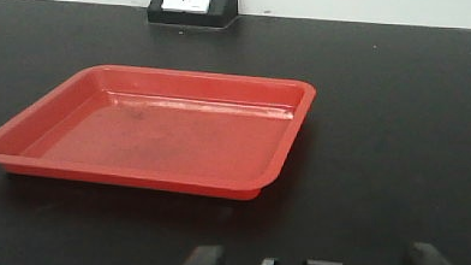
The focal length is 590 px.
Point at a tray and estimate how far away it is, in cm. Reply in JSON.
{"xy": [197, 133], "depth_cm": 72.9}
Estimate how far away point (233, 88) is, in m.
0.80
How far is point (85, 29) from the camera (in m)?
1.07
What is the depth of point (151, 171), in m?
0.60
